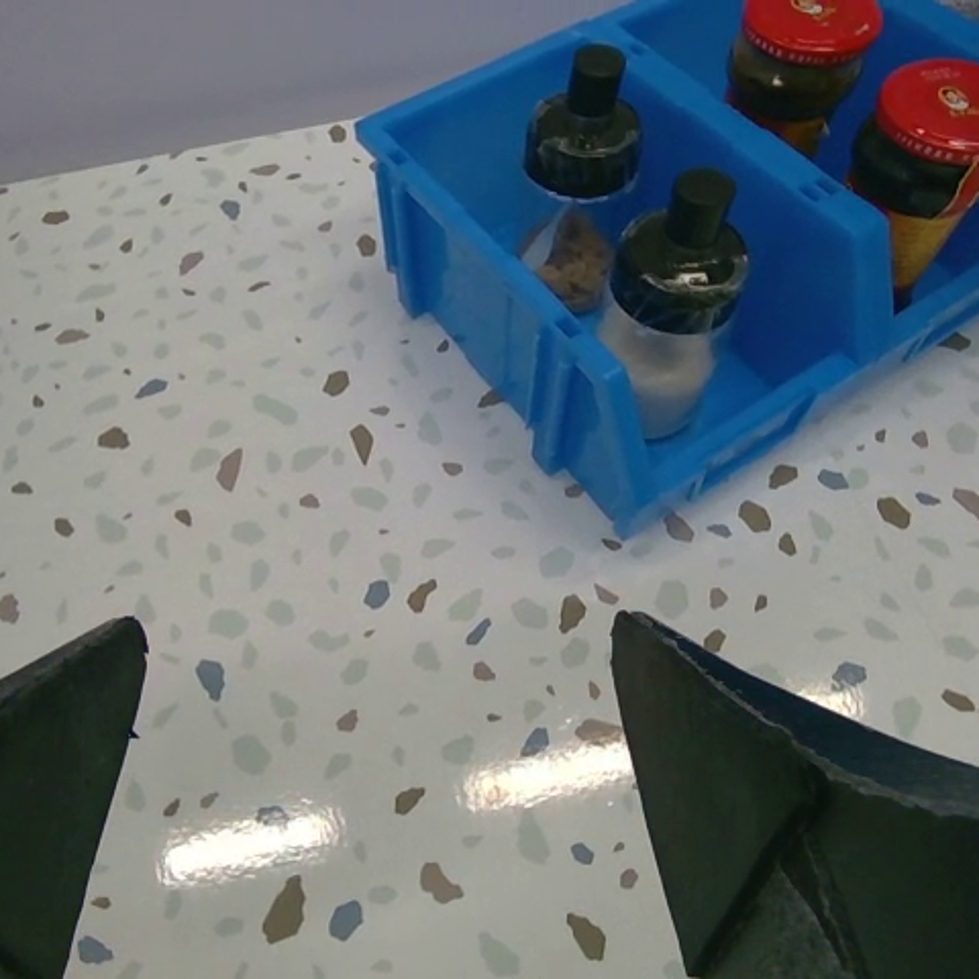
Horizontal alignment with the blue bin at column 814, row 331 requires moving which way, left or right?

right

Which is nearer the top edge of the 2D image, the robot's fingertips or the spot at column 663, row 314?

the spot at column 663, row 314

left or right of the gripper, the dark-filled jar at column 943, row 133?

right

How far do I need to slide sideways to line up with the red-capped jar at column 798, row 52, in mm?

right: 192 mm

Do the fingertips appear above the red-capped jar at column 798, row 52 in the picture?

no

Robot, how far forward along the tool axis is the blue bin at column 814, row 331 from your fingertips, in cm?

24.3 cm

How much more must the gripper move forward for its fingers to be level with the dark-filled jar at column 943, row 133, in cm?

26.3 cm

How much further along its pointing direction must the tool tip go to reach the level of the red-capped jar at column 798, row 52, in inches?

13.0 in

